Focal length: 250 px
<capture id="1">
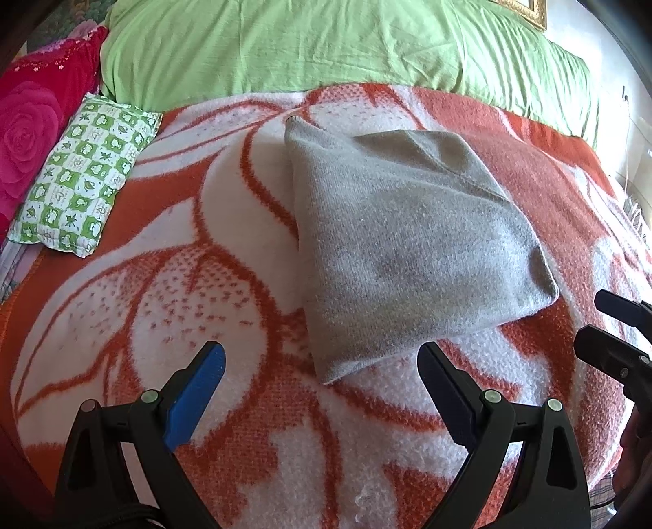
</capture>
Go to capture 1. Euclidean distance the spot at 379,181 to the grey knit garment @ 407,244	78 mm
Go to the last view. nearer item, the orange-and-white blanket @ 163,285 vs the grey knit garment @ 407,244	the grey knit garment
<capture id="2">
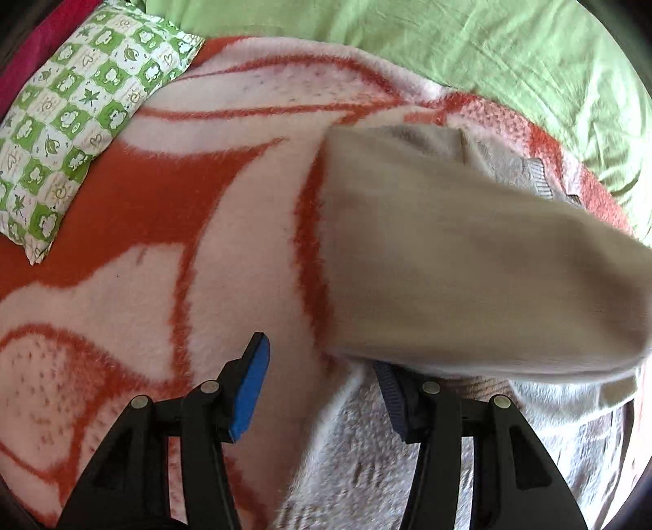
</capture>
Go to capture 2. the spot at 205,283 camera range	150 mm
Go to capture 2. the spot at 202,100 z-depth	219 mm
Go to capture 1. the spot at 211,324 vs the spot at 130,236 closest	the spot at 211,324
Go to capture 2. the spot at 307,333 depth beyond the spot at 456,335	45 mm
